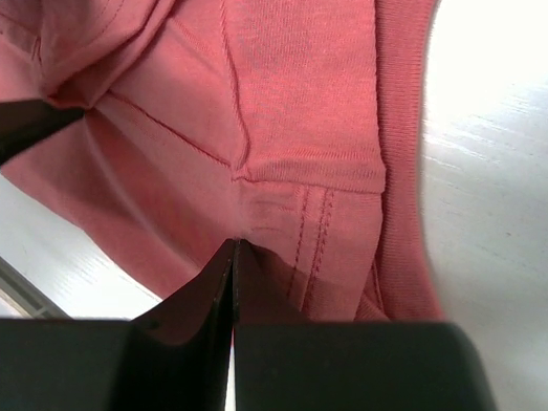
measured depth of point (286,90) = 11.0 cm
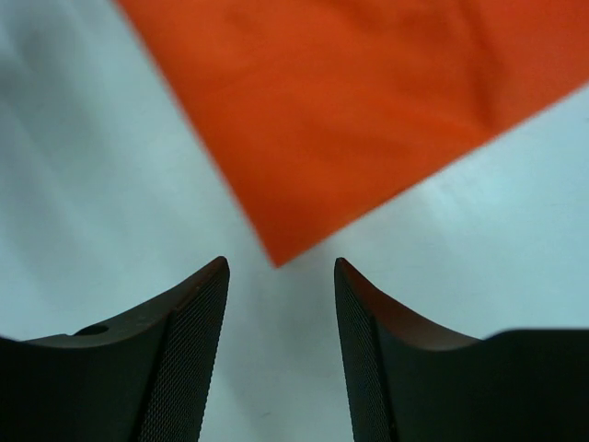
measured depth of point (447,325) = 21.9 cm
